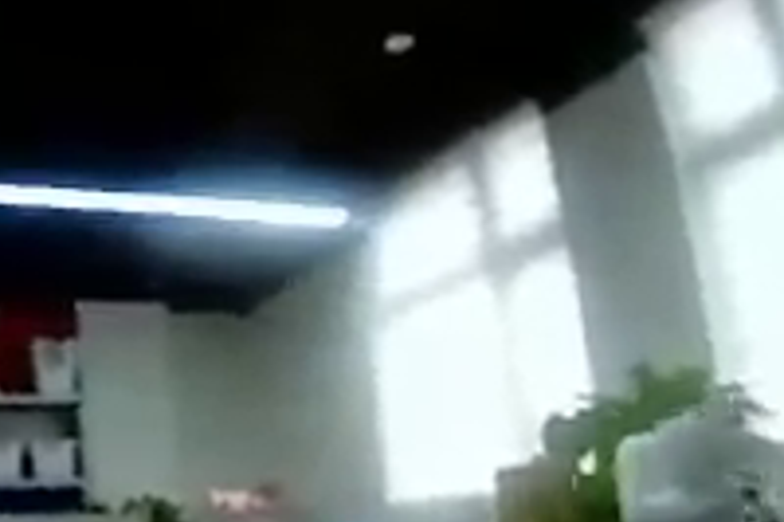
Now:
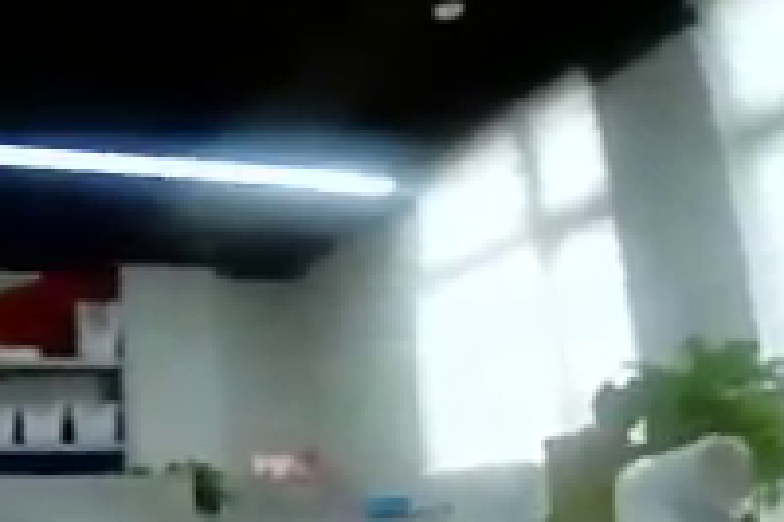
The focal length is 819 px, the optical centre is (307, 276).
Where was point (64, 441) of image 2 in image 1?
[23, 477]
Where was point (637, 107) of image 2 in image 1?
[589, 136]
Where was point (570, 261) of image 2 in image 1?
[524, 290]
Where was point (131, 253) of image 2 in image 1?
[86, 288]
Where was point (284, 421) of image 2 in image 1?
[240, 456]
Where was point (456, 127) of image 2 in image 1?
[409, 159]
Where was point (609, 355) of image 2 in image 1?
[560, 385]
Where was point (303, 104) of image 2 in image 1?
[256, 137]
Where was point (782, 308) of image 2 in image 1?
[735, 332]
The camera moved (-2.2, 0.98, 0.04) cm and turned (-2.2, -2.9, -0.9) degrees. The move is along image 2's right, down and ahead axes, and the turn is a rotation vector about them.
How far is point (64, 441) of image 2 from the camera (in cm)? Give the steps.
Same point in image 1: (23, 477)
Lens distortion: too large to triangulate
Depth ~ 503.3 cm
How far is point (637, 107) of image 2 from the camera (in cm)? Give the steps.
Same point in image 1: (589, 136)
Lens distortion: too large to triangulate
Depth ~ 329.8 cm
